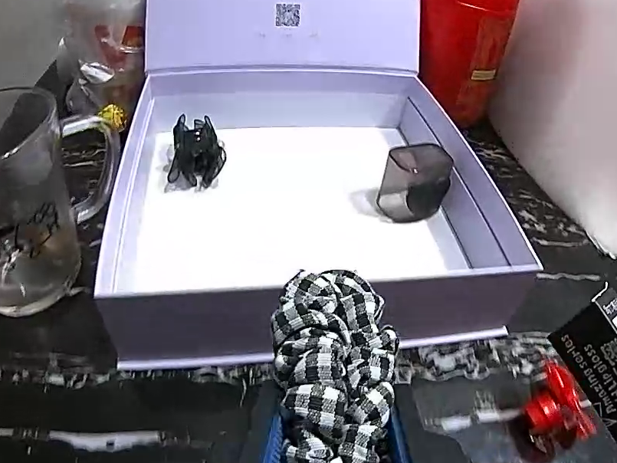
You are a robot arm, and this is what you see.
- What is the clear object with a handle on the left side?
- It is a clear mug with dark markings on it.
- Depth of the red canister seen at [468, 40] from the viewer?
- It's about 355 mm away.
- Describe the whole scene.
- An open pale lilac box with a white inside sits on a dark, marble-patterned surface, holding a black claw clip and a translucent dark container. A black-and-white checked bunch of fabric is in front of the box. Around it are a clear mug, a plastic bag, a red container, a small red object and a black package with writing on it.
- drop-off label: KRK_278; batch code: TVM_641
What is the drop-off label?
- The drop-off label is KRK_278.
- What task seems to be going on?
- The gripper seems to be moving a checked piece of fabric into or out of the open box.
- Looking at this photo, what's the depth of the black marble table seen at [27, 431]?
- The black marble table seen at [27, 431] sits about 194 mm away.
